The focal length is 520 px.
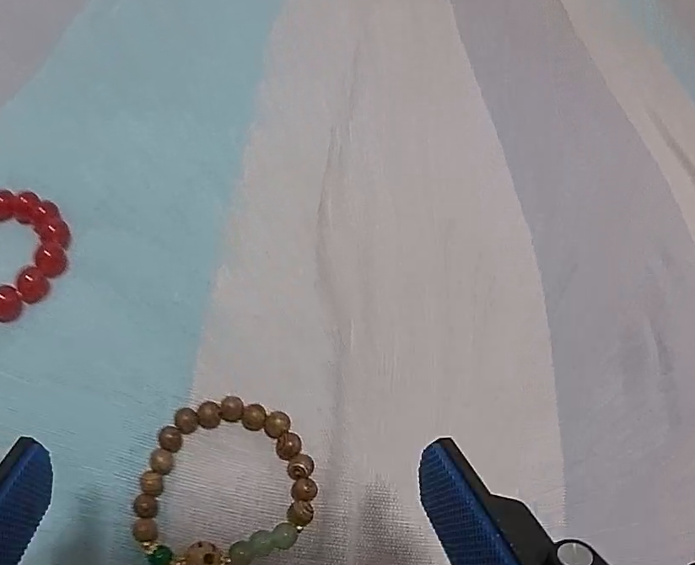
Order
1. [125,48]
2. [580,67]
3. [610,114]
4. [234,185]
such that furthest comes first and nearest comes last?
[580,67], [610,114], [125,48], [234,185]

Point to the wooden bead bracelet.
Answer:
(228, 490)

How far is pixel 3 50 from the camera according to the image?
0.281 meters

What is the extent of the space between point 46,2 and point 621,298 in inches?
17.91

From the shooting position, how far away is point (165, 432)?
0.158 meters

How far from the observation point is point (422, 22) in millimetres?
387

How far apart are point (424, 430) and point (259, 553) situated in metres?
0.072

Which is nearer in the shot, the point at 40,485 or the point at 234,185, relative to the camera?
the point at 40,485

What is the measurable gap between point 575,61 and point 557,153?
0.566 ft

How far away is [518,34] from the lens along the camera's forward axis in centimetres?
41.5

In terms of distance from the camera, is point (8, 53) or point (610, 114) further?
point (610, 114)

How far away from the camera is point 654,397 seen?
0.702ft

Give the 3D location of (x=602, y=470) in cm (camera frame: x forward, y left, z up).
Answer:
(18.8, -11.0, -7.4)

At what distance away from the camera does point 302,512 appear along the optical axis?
0.152 m

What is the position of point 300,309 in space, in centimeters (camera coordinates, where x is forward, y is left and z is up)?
(19.8, 1.8, -1.0)

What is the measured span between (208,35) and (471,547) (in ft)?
1.097

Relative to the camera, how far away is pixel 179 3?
34.1 centimetres

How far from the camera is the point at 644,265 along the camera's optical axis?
0.861 ft
